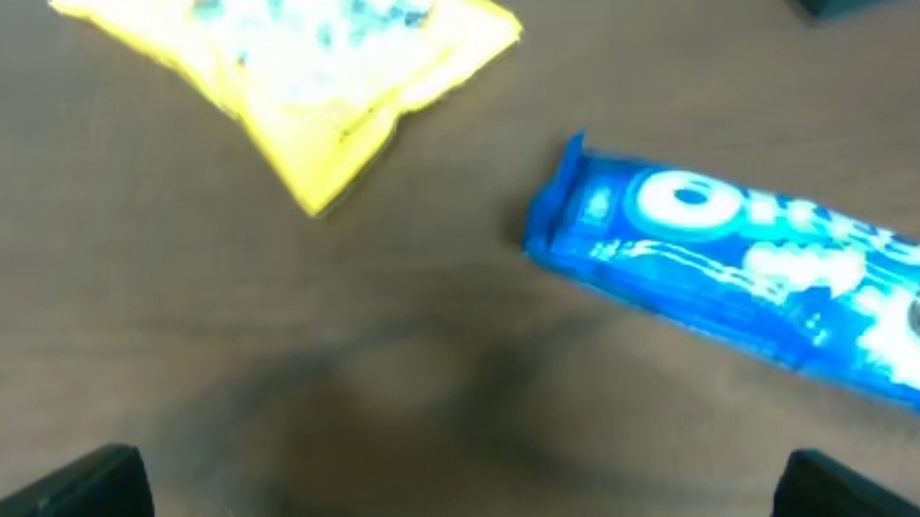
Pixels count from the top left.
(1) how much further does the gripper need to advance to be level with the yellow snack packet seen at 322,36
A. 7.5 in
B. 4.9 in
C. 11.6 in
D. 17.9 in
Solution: A
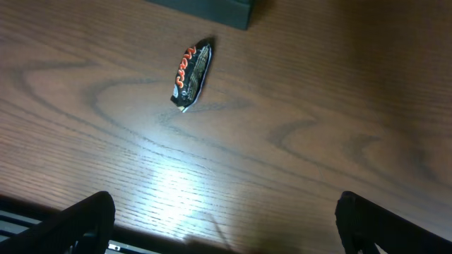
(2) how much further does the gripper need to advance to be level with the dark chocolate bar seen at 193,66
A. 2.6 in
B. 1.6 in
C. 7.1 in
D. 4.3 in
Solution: C
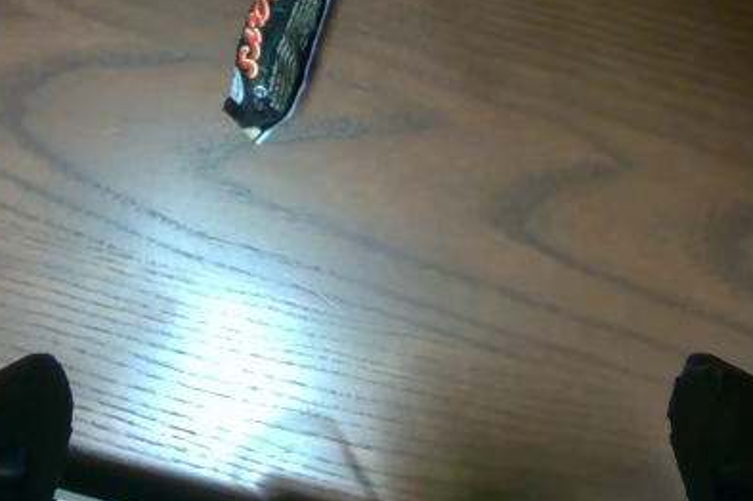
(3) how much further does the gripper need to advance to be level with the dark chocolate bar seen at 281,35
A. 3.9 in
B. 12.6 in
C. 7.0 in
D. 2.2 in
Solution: C
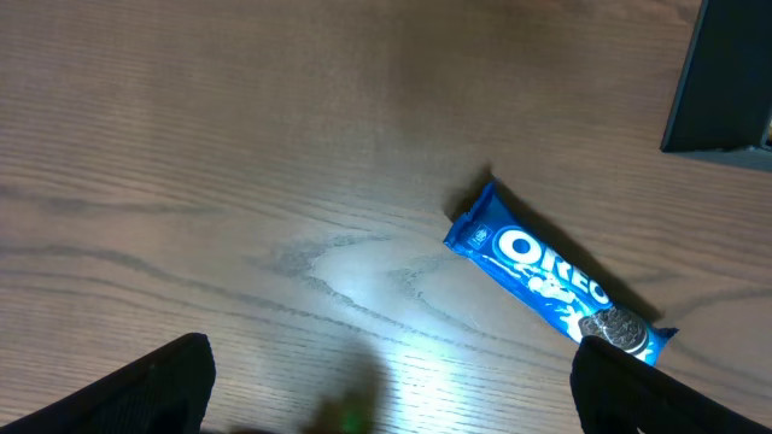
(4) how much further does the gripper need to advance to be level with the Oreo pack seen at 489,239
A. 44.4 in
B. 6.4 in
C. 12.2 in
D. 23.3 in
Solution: B
